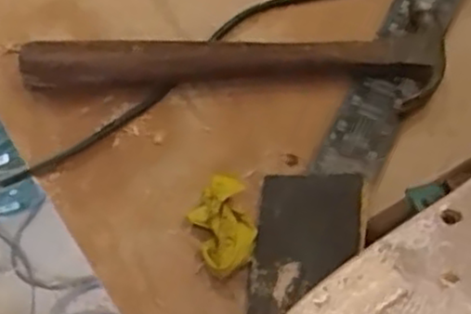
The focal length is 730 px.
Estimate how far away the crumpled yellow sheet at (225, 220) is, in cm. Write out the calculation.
Opposite edges: (211, 178), (235, 273)
Physical size ≈ 6.9 cm
Size in pixels = √((235 − 211)² + (273 − 178)²) = 98 px
Distance = focal length × physical size ÷ size in pixels = 730 × 6.9 ÷ 98 = 51.4 cm
